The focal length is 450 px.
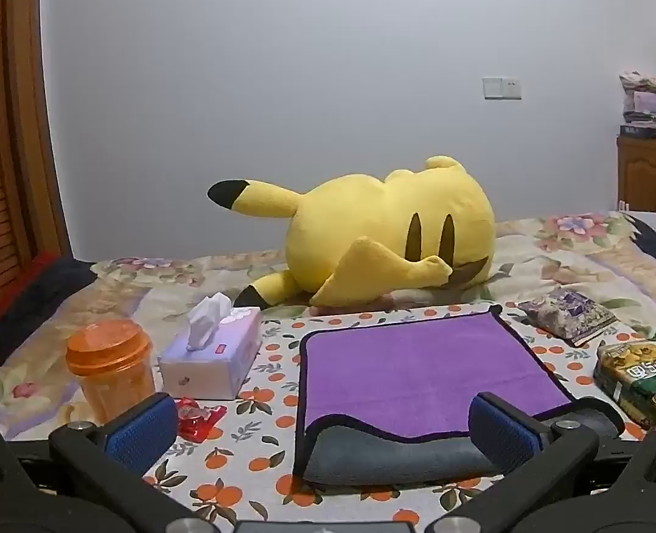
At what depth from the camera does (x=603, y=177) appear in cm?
179.5

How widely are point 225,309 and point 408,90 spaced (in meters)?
1.444

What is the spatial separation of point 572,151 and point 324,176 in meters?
1.112

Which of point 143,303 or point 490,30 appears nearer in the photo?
point 143,303

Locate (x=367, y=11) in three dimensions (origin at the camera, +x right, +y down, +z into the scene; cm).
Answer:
(15.8, -103.3, 162.4)

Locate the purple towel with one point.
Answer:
[420, 370]

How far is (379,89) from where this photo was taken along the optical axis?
1717 millimetres

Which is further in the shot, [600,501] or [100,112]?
[100,112]

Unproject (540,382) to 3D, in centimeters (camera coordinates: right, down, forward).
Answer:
(24.3, 12.9, 46.4)

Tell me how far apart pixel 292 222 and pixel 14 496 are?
0.755m

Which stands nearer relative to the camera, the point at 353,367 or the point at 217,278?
the point at 353,367

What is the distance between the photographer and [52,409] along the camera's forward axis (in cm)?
49.1

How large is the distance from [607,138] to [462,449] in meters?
1.961

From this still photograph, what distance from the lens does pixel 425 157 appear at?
179.7cm

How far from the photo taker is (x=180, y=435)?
43.4cm

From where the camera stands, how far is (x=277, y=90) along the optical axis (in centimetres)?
171.7

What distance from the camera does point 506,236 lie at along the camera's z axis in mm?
1062

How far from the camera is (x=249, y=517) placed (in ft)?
1.055
